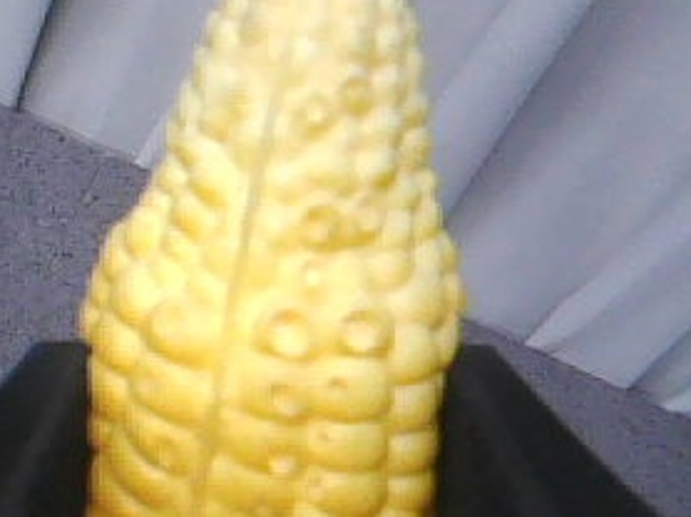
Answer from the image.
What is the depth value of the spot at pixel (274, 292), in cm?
Roughly 10.8 cm from the viewpoint.
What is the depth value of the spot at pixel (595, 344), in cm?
Roughly 72.7 cm from the viewpoint.
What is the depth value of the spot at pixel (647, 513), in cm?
Roughly 9.1 cm from the viewpoint.
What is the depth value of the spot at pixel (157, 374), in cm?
Roughly 10.8 cm from the viewpoint.
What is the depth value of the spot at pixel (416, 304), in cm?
Roughly 11.1 cm from the viewpoint.
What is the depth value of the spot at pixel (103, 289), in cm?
Roughly 11.4 cm from the viewpoint.
